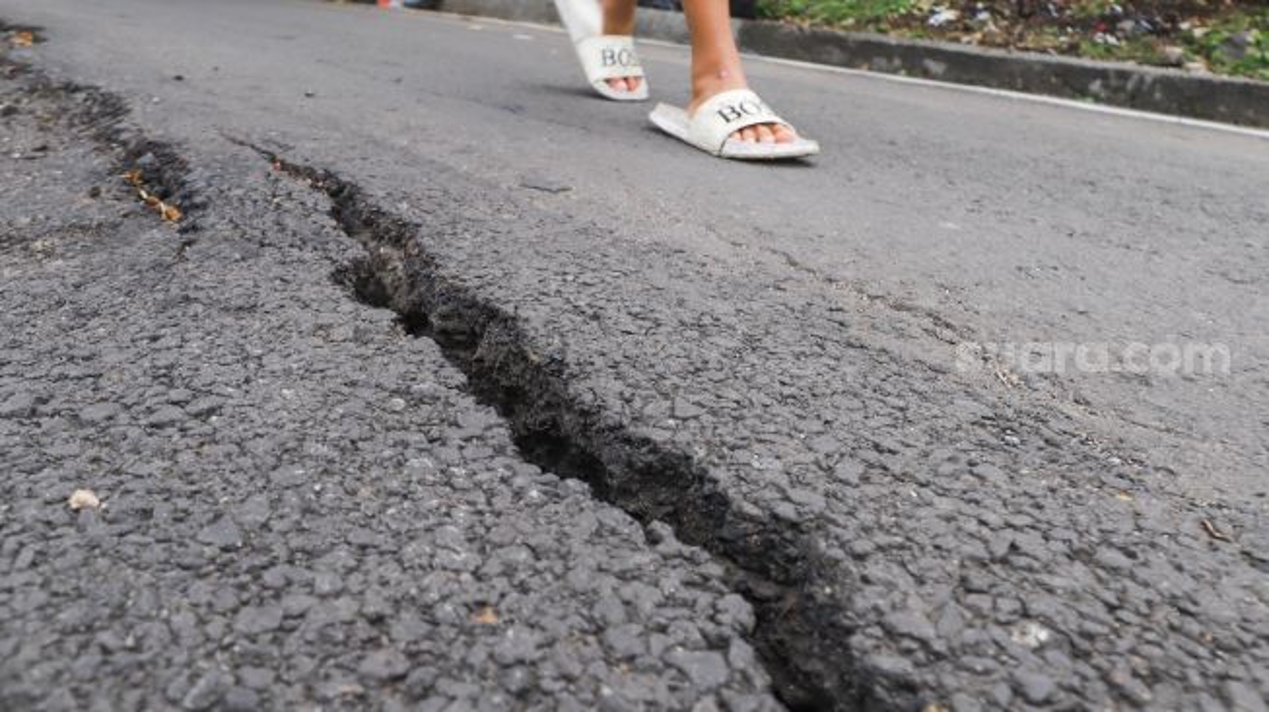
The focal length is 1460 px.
**Question:** width of the white slide sandal seen at (727, 123)? [meters]
**Answer:** ~0.10 m

**Question:** Find the distance between the white slide sandal seen at (727, 123) and the camera. [meters]
**Answer:** ~2.05 m

